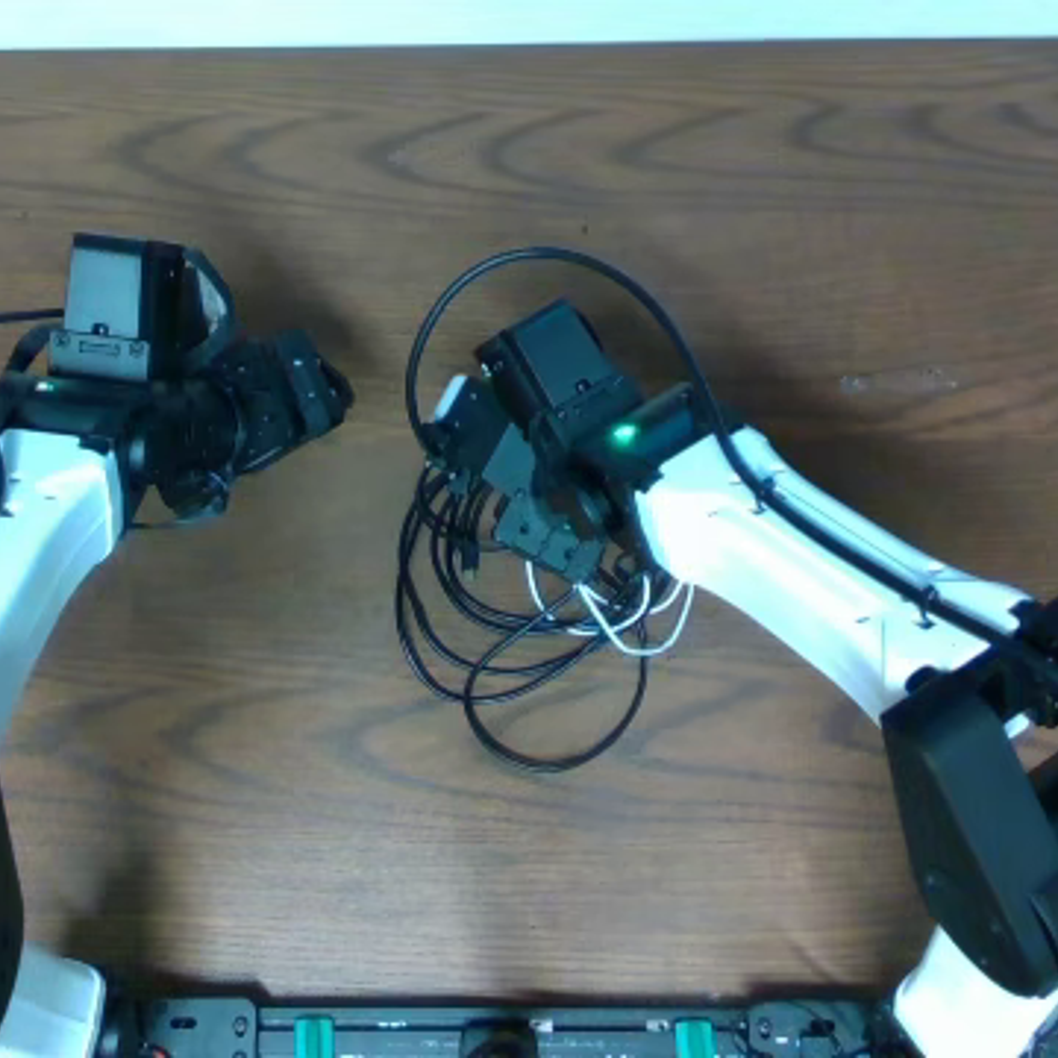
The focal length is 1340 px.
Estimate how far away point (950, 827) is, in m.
0.461
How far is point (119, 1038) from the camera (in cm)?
69.8
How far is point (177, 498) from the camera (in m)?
0.796
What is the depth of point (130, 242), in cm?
65.4
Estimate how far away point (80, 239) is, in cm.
65.6
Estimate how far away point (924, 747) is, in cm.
44.6
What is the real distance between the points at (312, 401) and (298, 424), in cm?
1.8
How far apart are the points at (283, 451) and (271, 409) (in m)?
0.024
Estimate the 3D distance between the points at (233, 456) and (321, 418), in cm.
5.5
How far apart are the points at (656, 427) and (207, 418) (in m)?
0.246
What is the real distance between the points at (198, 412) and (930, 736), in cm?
41.8
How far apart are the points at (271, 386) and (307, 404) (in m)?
0.025
